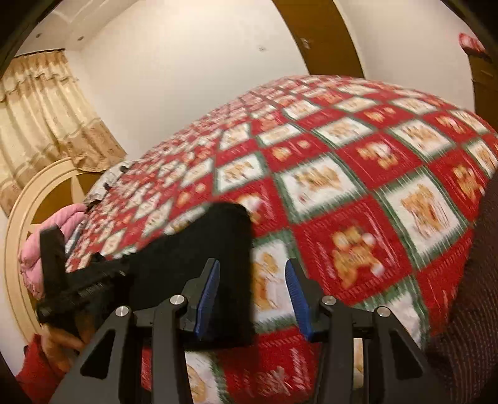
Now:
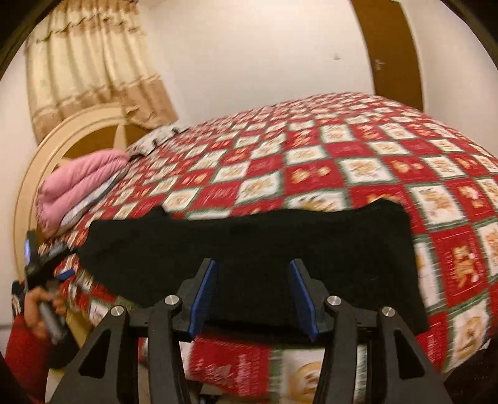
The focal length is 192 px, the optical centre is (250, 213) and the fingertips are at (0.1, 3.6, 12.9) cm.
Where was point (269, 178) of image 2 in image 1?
[165, 206]
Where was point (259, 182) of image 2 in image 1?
[158, 212]
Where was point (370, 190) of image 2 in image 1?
[232, 195]
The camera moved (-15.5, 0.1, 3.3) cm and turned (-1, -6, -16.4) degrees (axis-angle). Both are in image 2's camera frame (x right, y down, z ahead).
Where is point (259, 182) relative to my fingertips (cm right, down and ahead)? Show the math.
In image 1: (158, 212)
Lens distortion: too large to triangulate
Depth by eye ≈ 34.2 cm
Right of the camera = (x - centre x) · depth / focal length = (259 - 250) · 34.2 / 192 = 1.6 cm
Down from the camera = (y - centre y) · depth / focal length = (182 - 213) · 34.2 / 192 = -5.5 cm
Offset = (right, down, depth) - fingertips = (1.6, -5.5, 34.2) - (0.1, 3.6, 12.9) = (1.5, -9.1, 21.3) cm
Between the fingers? no
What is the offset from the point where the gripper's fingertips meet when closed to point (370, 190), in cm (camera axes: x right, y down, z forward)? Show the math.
In image 1: (232, 195)
Lens distortion: too large to triangulate
Depth by eye ≈ 23.0 cm
Right of the camera ≈ 16.8 cm
Down from the camera ≈ -3.3 cm
Offset = (right, down, depth) - fingertips = (16.8, -3.3, 23.0) - (0.1, 3.6, 12.9) = (16.7, -6.9, 10.1) cm
Between the fingers? no
